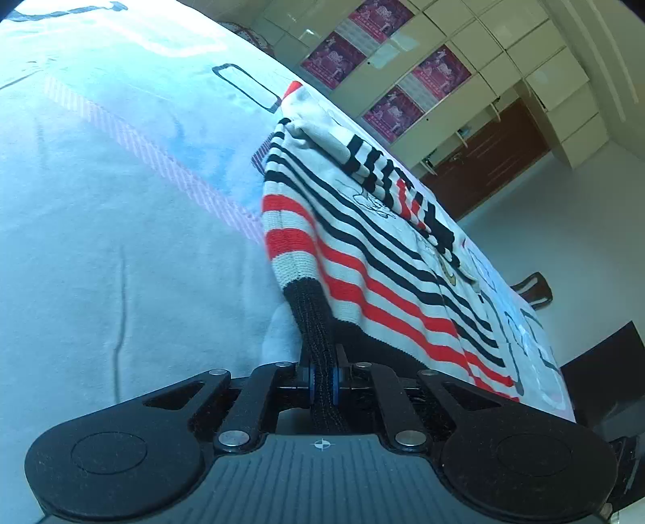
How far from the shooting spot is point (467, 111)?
7.554 feet

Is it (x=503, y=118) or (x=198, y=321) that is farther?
(x=503, y=118)

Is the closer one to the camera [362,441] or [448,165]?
[362,441]

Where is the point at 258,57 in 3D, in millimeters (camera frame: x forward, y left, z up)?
(443, 120, 415)

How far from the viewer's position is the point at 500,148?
114.09 inches

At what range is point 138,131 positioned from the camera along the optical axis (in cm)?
15.2

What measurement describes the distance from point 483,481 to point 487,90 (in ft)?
10.284

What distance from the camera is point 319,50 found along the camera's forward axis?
6.793 feet

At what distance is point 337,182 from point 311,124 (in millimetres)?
87

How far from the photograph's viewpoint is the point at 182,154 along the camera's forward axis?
6.79 inches

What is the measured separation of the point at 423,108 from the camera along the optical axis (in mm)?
2365

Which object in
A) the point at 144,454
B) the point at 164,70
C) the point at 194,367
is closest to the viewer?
the point at 144,454

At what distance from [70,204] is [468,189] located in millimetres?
3936

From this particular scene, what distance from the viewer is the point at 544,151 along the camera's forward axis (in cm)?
277.5

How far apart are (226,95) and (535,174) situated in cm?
399.6

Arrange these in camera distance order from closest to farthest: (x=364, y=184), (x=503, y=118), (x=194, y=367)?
(x=194, y=367), (x=364, y=184), (x=503, y=118)

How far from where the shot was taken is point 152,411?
6.3 cm

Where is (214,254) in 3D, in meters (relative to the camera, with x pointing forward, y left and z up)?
(0.152, 0.057, 0.014)

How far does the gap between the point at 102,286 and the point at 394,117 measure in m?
2.902

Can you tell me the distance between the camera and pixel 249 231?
0.182 m

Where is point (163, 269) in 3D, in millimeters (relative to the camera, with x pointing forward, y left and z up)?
(126, 74, 5)

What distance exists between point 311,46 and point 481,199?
8.959 ft

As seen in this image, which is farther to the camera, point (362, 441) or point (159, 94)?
point (159, 94)
